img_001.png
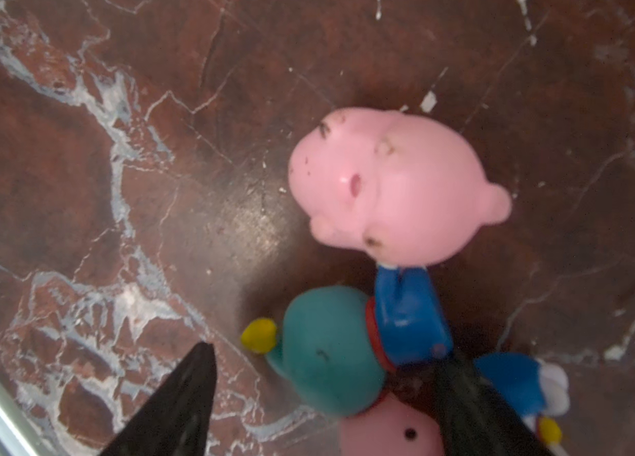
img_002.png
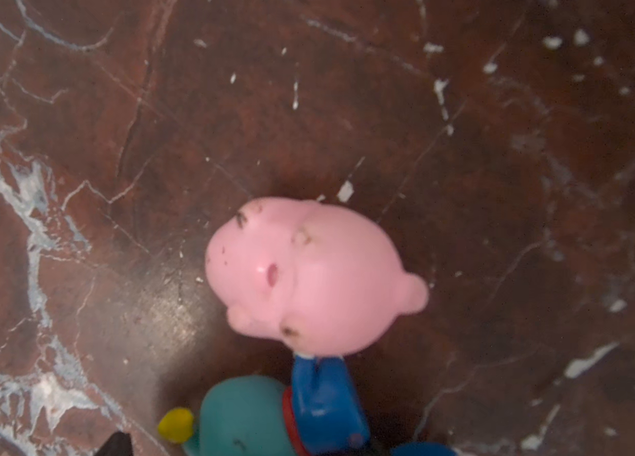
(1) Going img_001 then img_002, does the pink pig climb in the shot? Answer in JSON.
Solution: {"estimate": "no"}
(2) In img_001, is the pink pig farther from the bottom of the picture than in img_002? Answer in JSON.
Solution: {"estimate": "yes"}
